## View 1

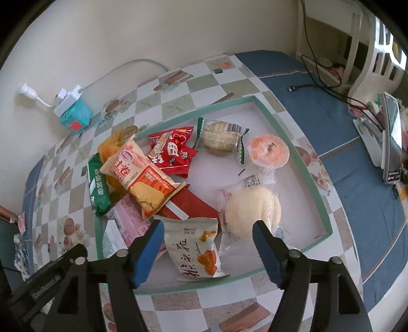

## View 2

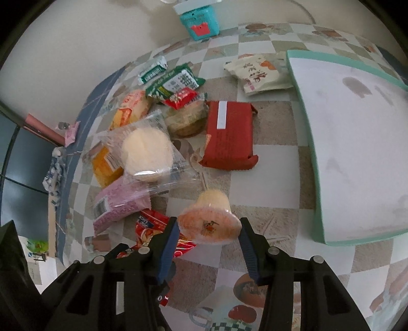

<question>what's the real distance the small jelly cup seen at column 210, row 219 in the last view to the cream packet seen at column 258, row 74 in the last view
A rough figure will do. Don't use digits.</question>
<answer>Seventeen centimetres</answer>
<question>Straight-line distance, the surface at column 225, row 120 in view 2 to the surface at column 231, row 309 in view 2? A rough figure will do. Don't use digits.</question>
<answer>Eighteen centimetres</answer>
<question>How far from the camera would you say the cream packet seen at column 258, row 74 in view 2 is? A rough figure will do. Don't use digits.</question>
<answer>Fifteen centimetres</answer>
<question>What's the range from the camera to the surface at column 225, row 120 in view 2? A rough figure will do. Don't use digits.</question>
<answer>Fourteen centimetres</answer>
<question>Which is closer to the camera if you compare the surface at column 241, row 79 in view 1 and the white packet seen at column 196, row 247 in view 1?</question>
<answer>The white packet seen at column 196, row 247 in view 1</answer>
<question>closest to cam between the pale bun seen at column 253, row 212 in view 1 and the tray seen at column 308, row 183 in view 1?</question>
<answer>The pale bun</answer>
